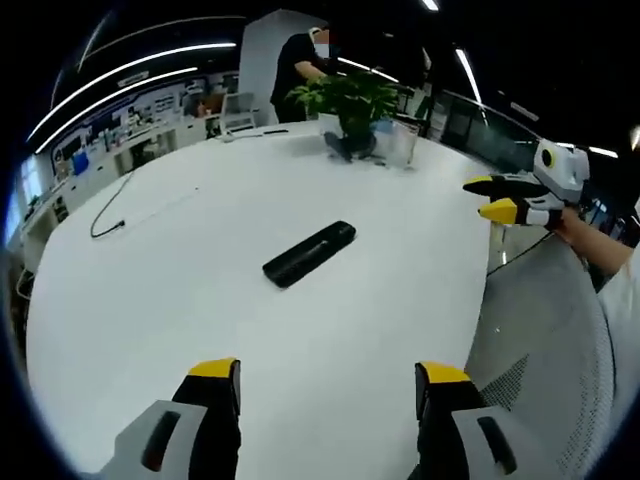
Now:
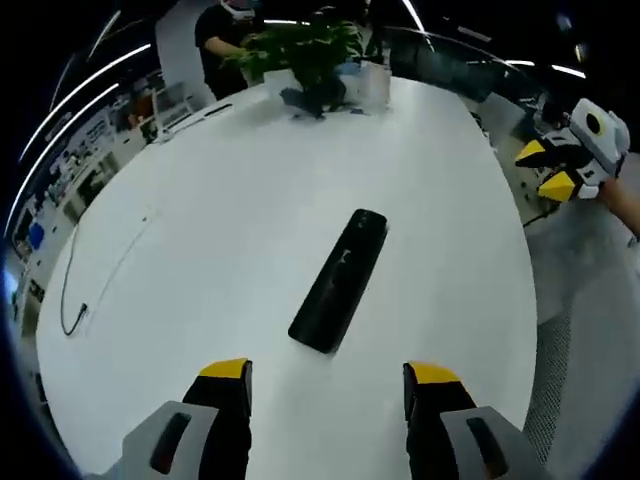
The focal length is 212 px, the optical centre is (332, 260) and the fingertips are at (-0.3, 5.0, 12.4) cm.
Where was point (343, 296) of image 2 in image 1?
[306, 263]
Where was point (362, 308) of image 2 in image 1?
[315, 274]
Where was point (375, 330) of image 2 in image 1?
[318, 288]
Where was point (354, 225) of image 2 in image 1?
[335, 229]
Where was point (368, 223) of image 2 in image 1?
[345, 231]
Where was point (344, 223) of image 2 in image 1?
[327, 225]
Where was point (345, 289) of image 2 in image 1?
[309, 257]
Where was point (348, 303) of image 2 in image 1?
[307, 267]
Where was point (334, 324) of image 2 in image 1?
[293, 272]
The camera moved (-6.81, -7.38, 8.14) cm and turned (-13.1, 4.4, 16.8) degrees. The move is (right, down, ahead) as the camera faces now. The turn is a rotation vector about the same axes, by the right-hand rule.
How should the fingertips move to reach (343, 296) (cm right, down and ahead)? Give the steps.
Match in image 1: (306, 263)
Lens distortion: small
Corrected for the turn = (306, 263) rotated by (13.1, -4.4, -16.8) degrees = (284, 224)
Parallax in y = 224 - 296 = -72 px
Pixels from centre = 224 - 260 = -36 px
Depth = (focal length · move down - pixels from centre · move ahead) / parallax = (212 · (-7.38) - (-36) · 8.14) / (-72) = (-1564.56 - (-293.04)) / (-72) = -1271.52 / (-72) = 17.7 cm
Right of the camera = (x - centre x) · depth / focal length = (343 - 332) · 17.7 / 212 = 0.9 cm
Down from the camera = (y - centre y) · depth / focal length = (296 - 260) · 17.7 / 212 = 3.0 cm
Offset = (right, down, depth) - fingertips = (0.9, 3.0, 17.7) - (-0.3, 5.0, 12.4) = (1.2, -2.0, 5.3) cm
Would the fingertips close on that exact spot? no
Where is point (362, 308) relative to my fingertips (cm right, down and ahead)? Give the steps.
Match in image 1: (315, 274)
Lens distortion: small
Corrected for the turn = (315, 274) rotated by (13.1, -4.4, -16.8) degrees = (296, 233)
Parallax in y = 233 - 308 = -75 px
Pixels from centre = 233 - 260 = -27 px
Depth = (focal length · move down - pixels from centre · move ahead) / parallax = (212 · (-7.38) - (-27) · 8.14) / (-75) = (-1564.56 - (-219.78)) / (-75) = -1344.78 / (-75) = 17.9 cm
Right of the camera ≈ 2.6 cm
Down from the camera ≈ 4.2 cm
Offset = (right, down, depth) - fingertips = (2.6, 4.2, 17.9) - (-0.3, 5.0, 12.4) = (2.9, -0.8, 5.5) cm
Would the fingertips close on that exact spot? no
